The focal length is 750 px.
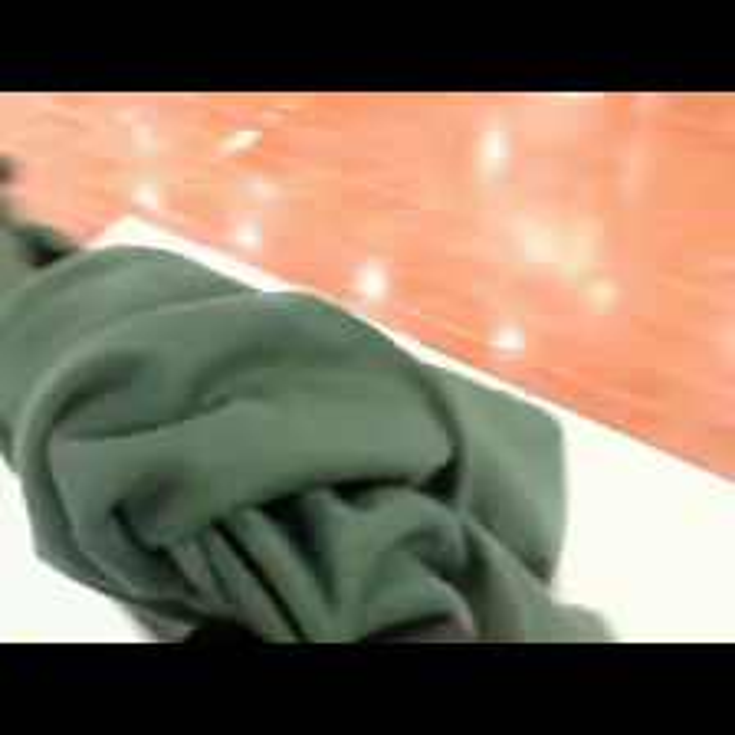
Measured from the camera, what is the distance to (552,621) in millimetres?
139
